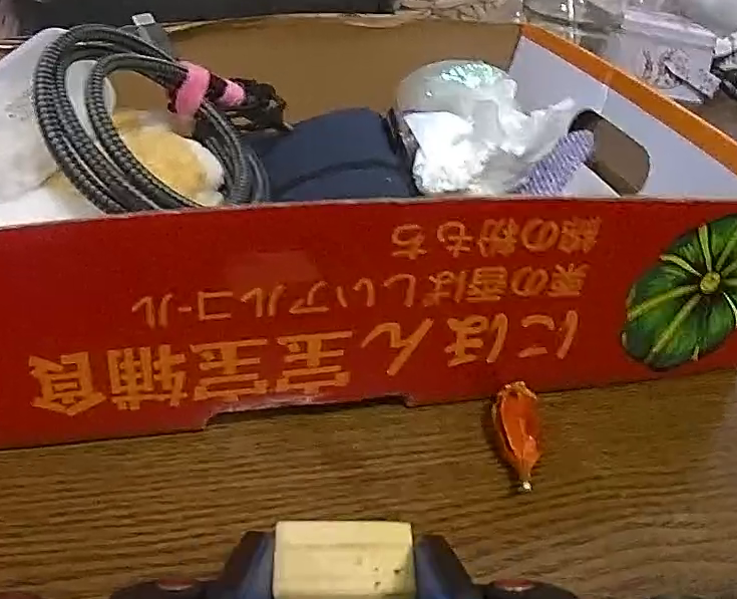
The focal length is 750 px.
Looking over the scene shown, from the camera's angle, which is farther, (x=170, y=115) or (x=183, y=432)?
(x=170, y=115)

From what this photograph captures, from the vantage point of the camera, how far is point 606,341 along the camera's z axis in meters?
0.226

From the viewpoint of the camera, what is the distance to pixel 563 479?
0.205m

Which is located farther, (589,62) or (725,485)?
(589,62)

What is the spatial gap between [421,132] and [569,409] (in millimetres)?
116

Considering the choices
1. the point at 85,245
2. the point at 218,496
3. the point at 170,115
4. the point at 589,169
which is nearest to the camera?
the point at 85,245

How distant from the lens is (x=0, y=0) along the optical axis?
503 mm

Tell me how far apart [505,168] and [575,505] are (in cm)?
10.9

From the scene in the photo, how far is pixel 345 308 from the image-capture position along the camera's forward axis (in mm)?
193

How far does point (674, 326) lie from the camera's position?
23.1 centimetres

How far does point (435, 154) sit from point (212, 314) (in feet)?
0.385

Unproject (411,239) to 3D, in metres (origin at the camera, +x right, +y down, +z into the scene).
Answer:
(0.011, -0.015, 0.186)

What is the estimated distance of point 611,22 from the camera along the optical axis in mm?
553

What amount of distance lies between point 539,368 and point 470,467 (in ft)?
0.133

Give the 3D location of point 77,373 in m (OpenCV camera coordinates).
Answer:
(-0.075, 0.018, 0.184)

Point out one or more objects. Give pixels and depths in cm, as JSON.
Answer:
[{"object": "pale eraser", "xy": [342, 582], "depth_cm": 14.5}]

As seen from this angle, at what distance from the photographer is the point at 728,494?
0.664 ft

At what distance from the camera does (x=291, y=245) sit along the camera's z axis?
178 millimetres
